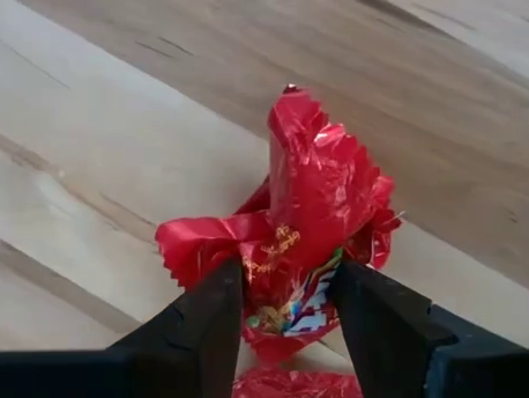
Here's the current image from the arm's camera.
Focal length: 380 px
The left/right gap between the gripper fingers and the red wrapper at (315,218) measures 3 millimeters right.
In camera coordinates, the red wrapper at (315,218) has a depth of 89 millimeters.
